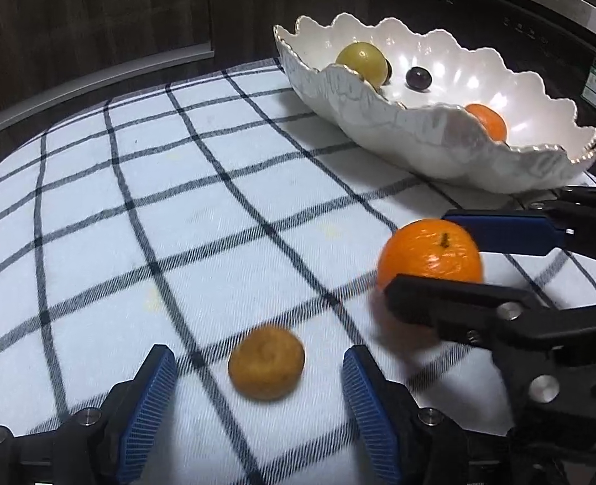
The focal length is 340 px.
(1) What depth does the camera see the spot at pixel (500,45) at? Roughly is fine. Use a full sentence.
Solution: The image puts the spot at pixel (500,45) at a depth of 49 cm.
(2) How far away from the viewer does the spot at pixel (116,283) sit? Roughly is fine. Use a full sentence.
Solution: The estimated depth of the spot at pixel (116,283) from the camera is 14 cm.
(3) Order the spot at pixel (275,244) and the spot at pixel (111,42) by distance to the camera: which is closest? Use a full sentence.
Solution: Comparing how far the spot at pixel (275,244) and the spot at pixel (111,42) are from the camera, the nearer is the spot at pixel (275,244).
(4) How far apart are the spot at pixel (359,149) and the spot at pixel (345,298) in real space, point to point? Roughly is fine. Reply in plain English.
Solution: Straight-line distance, the spot at pixel (359,149) to the spot at pixel (345,298): 13 cm.
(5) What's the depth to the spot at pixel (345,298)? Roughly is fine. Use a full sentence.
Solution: The distance from the camera to the spot at pixel (345,298) is 15 cm.
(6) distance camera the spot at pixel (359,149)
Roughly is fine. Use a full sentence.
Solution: From the viewpoint of this photo, the spot at pixel (359,149) is 24 cm away.
